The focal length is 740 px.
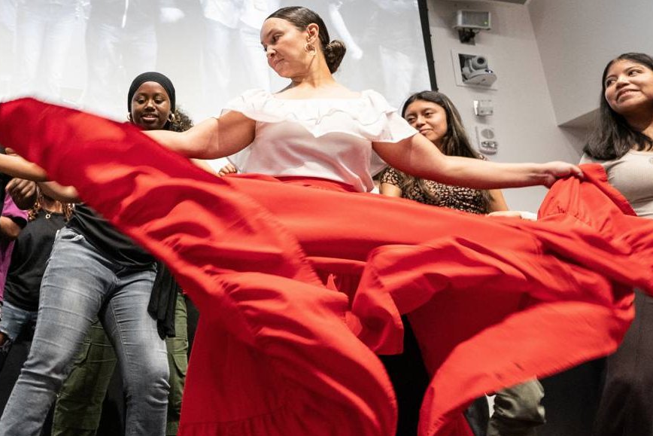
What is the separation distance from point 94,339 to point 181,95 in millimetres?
2251

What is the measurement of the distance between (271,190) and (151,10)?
3.45 metres

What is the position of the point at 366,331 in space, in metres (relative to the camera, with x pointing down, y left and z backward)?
(0.21, -0.07, -1.38)

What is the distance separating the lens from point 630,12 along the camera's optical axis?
204 inches

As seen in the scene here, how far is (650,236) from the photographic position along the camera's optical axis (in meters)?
1.73

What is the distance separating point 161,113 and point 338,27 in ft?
9.70

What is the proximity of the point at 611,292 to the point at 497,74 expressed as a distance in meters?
4.20

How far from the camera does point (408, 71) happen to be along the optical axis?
5091 mm

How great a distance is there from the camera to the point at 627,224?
177 centimetres

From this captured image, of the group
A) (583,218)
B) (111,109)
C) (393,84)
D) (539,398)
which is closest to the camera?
(583,218)

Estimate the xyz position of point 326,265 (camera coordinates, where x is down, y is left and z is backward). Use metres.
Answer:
(0.10, 0.00, -1.50)

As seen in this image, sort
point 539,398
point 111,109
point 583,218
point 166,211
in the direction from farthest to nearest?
point 111,109 → point 539,398 → point 583,218 → point 166,211

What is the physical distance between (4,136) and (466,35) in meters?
4.55

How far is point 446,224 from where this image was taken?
1554 mm

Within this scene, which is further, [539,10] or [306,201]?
[539,10]

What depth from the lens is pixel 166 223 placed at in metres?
1.38

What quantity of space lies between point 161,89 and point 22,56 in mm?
2245

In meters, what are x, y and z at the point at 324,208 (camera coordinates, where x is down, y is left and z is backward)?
(-0.02, 0.01, -1.51)

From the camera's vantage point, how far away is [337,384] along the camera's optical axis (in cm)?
128

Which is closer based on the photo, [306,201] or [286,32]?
[306,201]

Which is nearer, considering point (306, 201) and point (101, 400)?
point (306, 201)

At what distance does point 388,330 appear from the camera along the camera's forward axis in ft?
4.42

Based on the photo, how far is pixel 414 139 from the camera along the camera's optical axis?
1.76 meters
